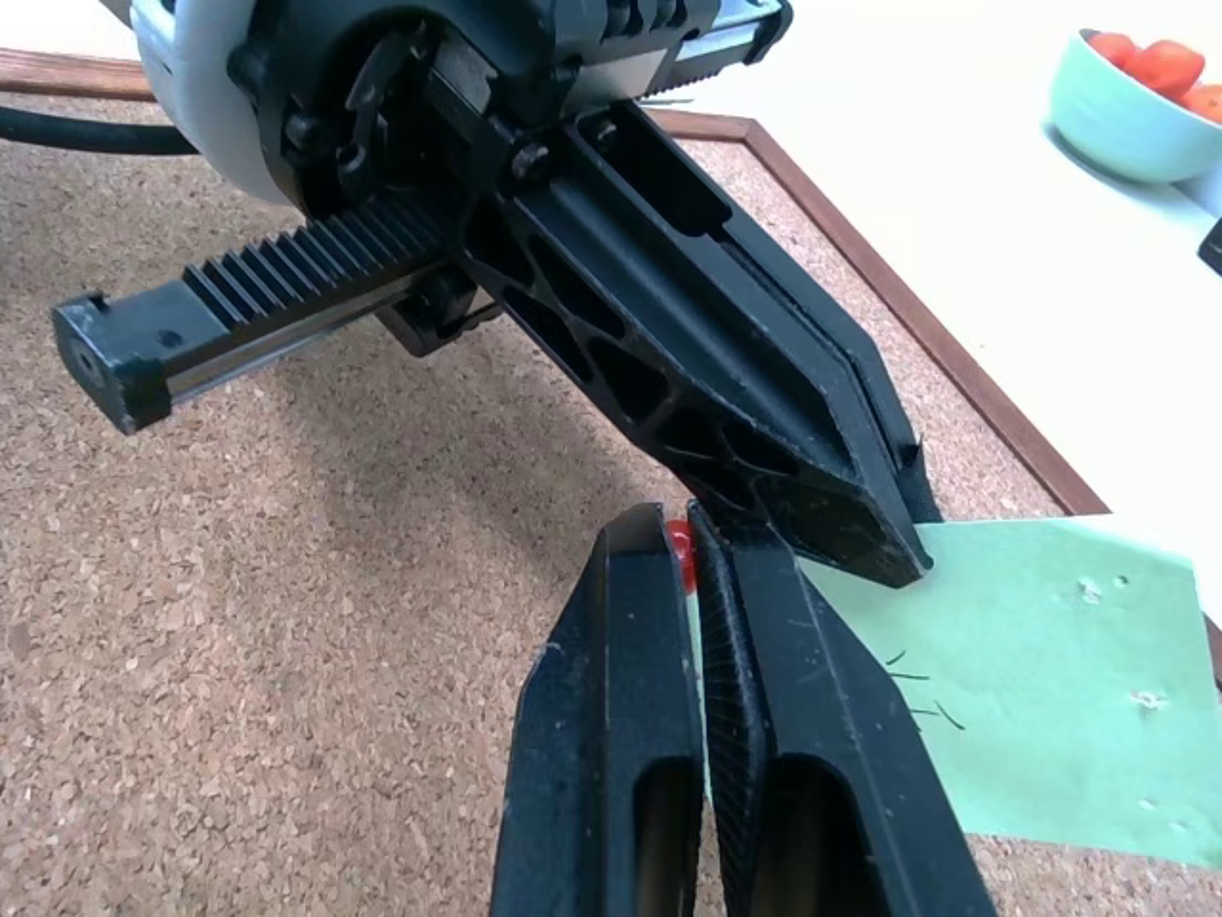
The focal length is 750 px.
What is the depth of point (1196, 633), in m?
0.093
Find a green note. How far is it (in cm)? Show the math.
Location: (1012, 688)
Endpoints: (1011, 522), (1011, 837)
Span in the image = 837 − 522 = 315 px
Physical span ≈ 4.2 cm
Depth = focal length × physical span ÷ span in the image = 750 × 4.2 ÷ 315 = 10.0 cm
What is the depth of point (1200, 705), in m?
0.093
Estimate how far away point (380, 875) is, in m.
0.112
